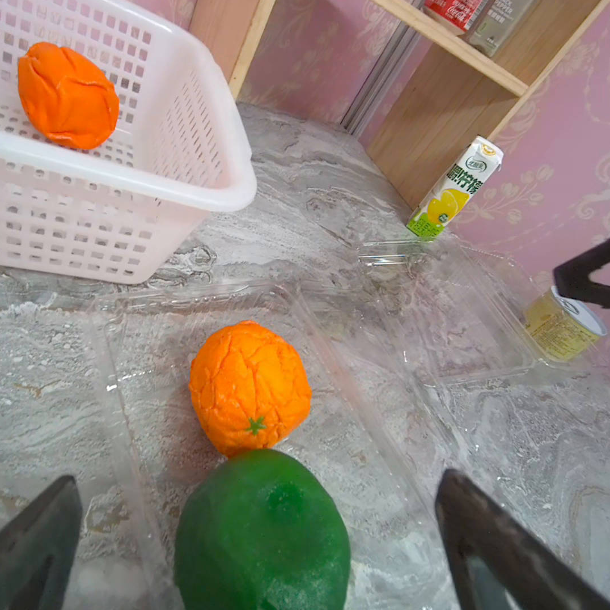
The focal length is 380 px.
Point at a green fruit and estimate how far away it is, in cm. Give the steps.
Location: (262, 552)
Edges: (176, 534), (347, 534)
Size in the image = 347 - 176 = 171 px
Physical size ≈ 6.9 cm
Distance = focal length · physical size / size in the image = 380 · 6.9 / 171 = 15.3 cm
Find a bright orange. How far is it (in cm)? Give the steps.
Location: (248, 375)
Edges: (193, 405), (303, 368)
Size in the image = √((303 - 193)² + (405 - 368)²) = 116 px
Physical size ≈ 6.0 cm
Distance = focal length · physical size / size in the image = 380 · 6.0 / 116 = 19.7 cm
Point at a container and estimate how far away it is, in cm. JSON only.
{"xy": [160, 325], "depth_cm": 25.8}
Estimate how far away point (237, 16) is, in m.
0.39
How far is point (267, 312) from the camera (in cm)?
31.4
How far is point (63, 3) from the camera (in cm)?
32.5
